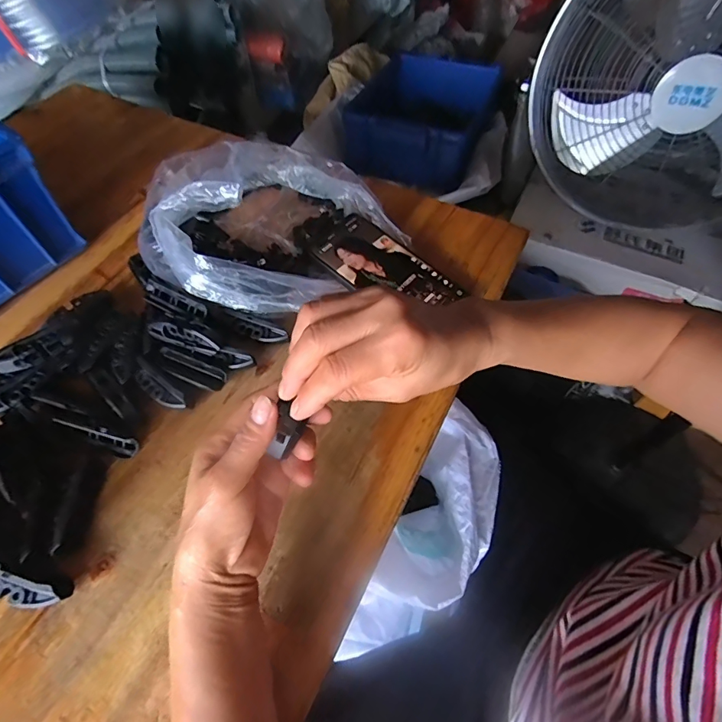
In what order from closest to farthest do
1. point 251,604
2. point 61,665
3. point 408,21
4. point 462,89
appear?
point 251,604 → point 61,665 → point 462,89 → point 408,21

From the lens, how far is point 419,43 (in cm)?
186.7

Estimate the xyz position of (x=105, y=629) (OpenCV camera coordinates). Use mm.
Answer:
(-172, 180, 290)

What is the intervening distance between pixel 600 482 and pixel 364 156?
944 mm

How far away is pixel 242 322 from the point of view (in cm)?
40.7

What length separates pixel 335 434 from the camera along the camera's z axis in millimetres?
355

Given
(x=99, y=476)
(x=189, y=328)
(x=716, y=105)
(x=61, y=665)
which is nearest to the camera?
(x=61, y=665)

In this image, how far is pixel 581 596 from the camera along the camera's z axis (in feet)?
1.161

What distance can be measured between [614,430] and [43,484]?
107.6cm

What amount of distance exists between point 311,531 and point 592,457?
0.942 metres

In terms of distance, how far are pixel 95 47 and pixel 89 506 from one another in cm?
97.0

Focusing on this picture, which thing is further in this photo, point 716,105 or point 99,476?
point 716,105

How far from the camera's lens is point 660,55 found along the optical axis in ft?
2.269

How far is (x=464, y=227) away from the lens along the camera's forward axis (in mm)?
498

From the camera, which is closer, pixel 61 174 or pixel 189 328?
pixel 189 328

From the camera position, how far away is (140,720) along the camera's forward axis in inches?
10.33

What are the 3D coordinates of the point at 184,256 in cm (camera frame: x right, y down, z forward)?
(-15.2, -9.0, 37.1)

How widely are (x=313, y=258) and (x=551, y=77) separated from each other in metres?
0.657

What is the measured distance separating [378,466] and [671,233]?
81.0cm

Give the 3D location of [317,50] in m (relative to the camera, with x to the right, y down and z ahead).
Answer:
(-0.120, -0.863, 1.198)

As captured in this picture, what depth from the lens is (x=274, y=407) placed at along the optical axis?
252 mm

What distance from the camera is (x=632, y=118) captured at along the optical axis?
0.701 metres
